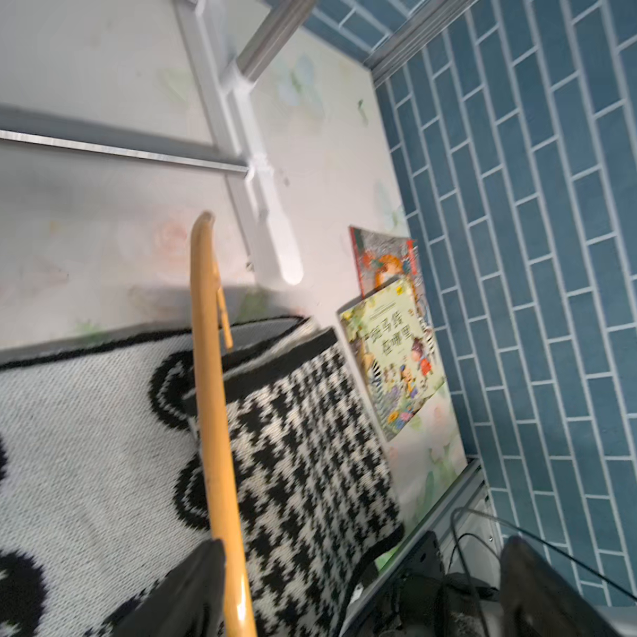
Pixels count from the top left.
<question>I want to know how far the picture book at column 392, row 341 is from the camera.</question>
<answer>Approximately 535 millimeters.</answer>
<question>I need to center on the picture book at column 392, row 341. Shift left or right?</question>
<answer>Right.</answer>
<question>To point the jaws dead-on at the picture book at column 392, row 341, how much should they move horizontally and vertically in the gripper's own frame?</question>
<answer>46 millimeters right, then 156 millimeters down.</answer>
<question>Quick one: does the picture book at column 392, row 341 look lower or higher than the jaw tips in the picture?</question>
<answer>Higher.</answer>
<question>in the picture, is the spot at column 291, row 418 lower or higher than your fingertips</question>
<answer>Higher.</answer>
